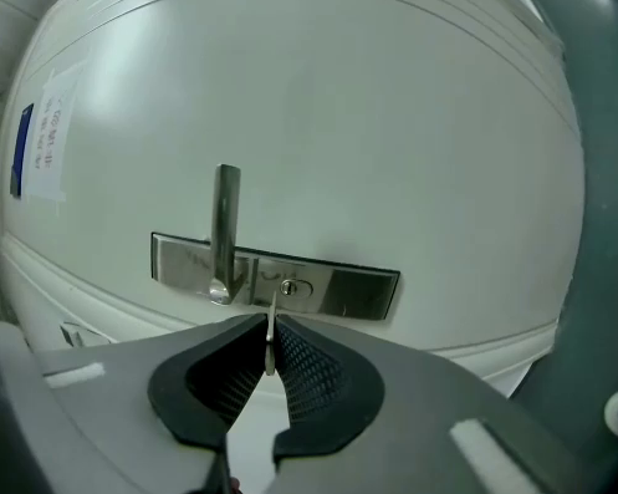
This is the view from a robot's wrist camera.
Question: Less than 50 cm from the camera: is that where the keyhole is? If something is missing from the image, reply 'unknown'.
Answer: yes

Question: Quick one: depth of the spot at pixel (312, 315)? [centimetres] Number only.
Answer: 23.7

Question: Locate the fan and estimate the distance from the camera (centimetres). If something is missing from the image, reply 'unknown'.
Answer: unknown

